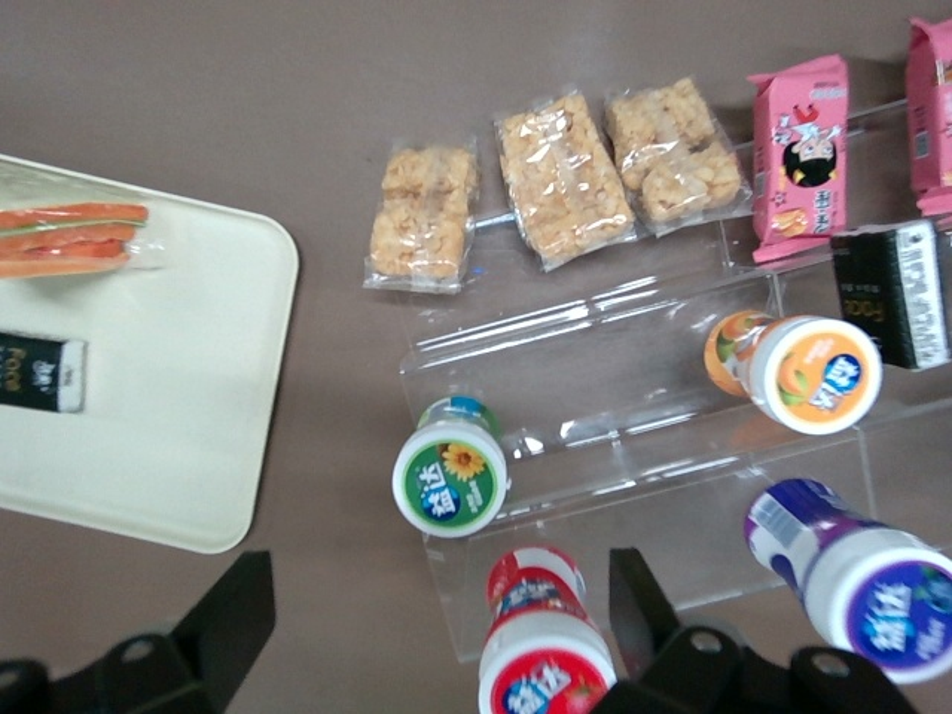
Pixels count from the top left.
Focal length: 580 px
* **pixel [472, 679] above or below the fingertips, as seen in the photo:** below
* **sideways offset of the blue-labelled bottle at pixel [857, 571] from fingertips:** right by 6 in
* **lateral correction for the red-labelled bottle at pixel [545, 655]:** right
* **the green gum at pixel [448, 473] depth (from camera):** 11 in
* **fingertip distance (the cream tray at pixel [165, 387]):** 15 in
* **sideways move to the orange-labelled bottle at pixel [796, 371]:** right by 6 in
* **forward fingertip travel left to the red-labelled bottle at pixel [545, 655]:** 2 in
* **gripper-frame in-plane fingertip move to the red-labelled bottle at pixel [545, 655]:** right by 1 in, down by 3 in
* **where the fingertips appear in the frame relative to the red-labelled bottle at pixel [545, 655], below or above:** above
